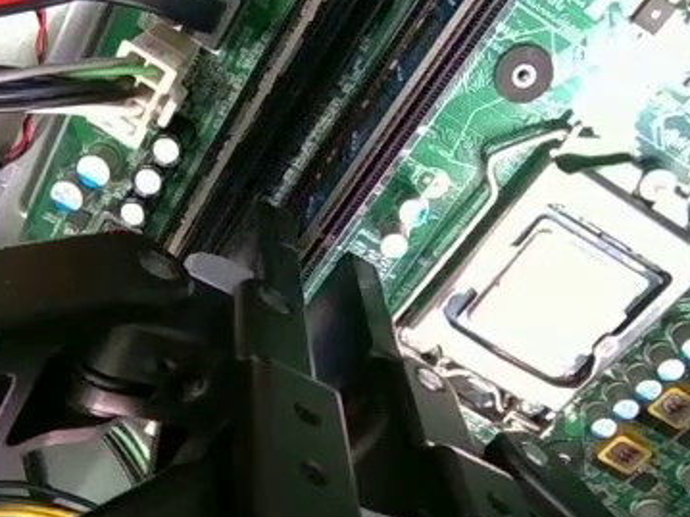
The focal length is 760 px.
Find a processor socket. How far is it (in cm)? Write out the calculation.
Location: (577, 268)
Opposite edges: (472, 369), (635, 199)
Size in pixels = sqrt((635 - 472)^2 + (369 - 199)^2) = 236 px
True size ≈ 5.4 cm
Depth = focal length * true size / size in pixels = 760 * 5.4 / 236 = 17.4 cm
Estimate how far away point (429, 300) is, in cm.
18.5
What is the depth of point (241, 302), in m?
0.110
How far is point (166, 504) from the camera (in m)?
0.079
